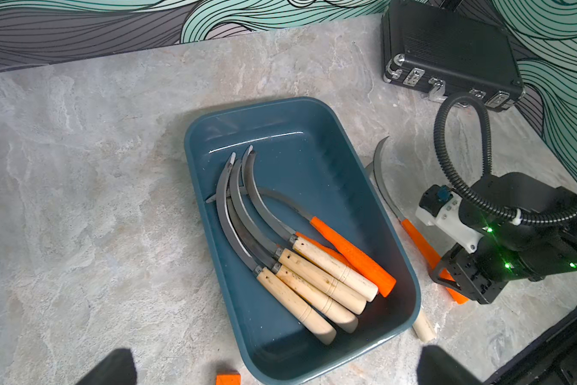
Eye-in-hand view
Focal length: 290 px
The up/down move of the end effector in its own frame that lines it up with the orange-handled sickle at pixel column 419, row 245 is 7.9 inches down.
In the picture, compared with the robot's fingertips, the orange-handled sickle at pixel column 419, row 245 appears higher.
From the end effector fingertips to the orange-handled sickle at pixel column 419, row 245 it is 17.6 inches.
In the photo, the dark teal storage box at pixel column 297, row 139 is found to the right of the gripper.
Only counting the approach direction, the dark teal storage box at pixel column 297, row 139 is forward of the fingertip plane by 17.2 inches.
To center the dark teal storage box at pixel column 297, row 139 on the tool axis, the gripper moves 1.4 inches right and 2.7 inches down.
